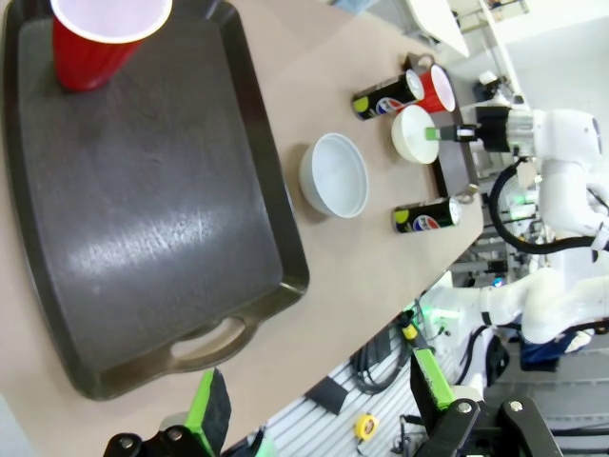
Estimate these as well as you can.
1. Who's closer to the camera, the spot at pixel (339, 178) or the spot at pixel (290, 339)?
The spot at pixel (290, 339), it seems.
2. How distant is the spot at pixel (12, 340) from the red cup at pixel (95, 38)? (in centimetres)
My estimate is 24.5 centimetres.
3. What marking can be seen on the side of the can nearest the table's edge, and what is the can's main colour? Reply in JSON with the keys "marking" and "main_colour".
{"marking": "a round red, white and blue logo", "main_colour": "black"}
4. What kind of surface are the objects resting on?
They are resting on a plain beige tabletop.
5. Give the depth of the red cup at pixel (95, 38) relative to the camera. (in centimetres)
17.0 centimetres from the camera.
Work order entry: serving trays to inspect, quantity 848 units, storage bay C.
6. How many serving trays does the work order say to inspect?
The work order says to inspect 848 units.
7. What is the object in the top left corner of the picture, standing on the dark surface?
It is a red cup with a white inside.
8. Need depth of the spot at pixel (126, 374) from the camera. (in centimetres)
27.3 centimetres.
